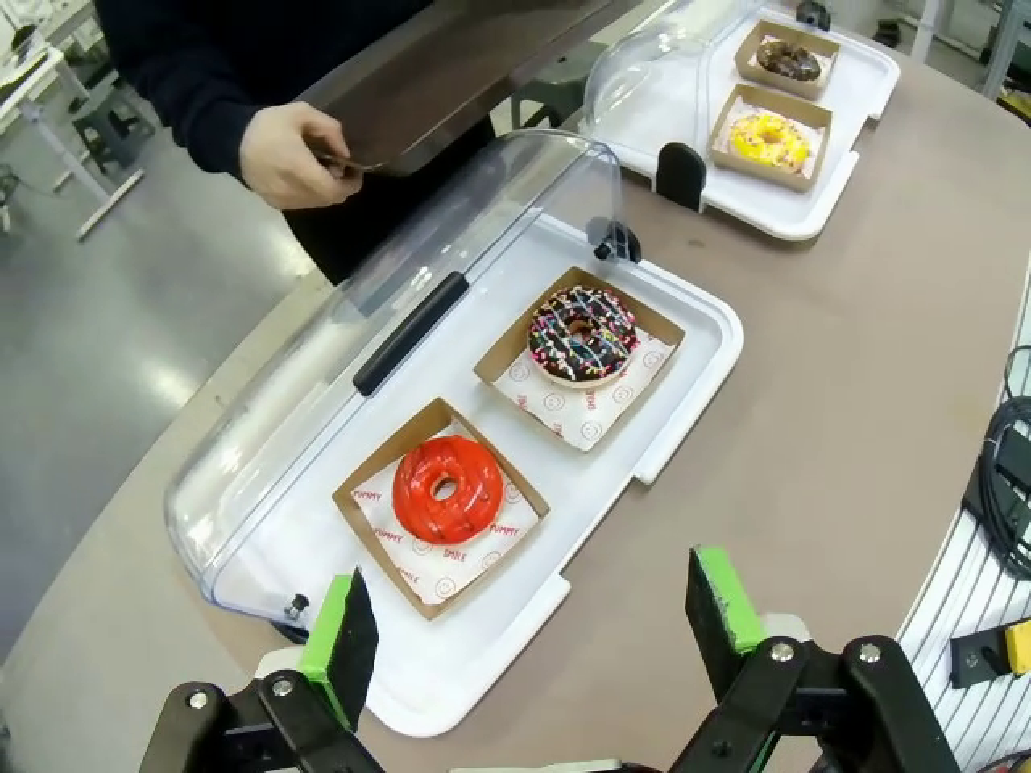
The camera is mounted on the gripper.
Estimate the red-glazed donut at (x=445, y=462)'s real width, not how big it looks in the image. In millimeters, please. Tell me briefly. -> 89 millimetres
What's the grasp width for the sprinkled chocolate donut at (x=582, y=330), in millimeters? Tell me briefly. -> 91 millimetres, roughly.
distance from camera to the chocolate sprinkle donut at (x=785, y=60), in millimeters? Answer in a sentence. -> It's roughly 625 millimetres from the lens.
